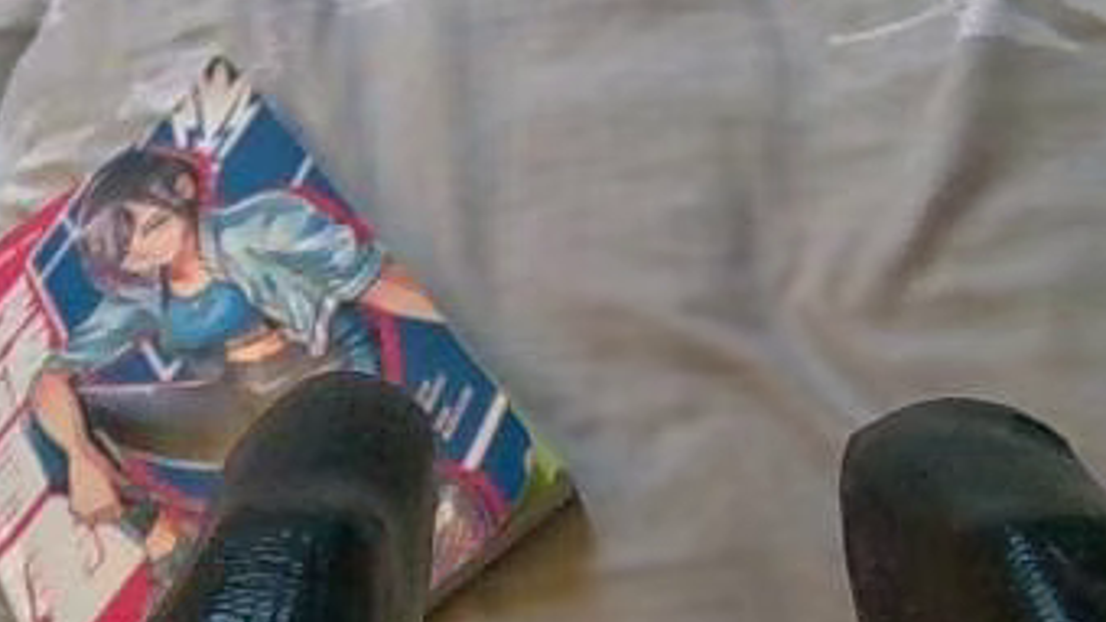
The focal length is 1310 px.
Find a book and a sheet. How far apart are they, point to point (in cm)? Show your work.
Book: at (92, 366), depth ≈ 39.7 cm
Sheet: at (831, 14), depth ≈ 38.6 cm
Offset in the image plane ≈ 24.5 cm
Depth offset = 39.7 − 38.6 = 1.1 cm
Total distance = √(offset in the image plane² + depth offset²) = √(24.5² + 1.1²) = 24.5 cm
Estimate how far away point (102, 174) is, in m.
0.44
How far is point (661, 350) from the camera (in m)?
0.35
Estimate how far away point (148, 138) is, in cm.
44.0
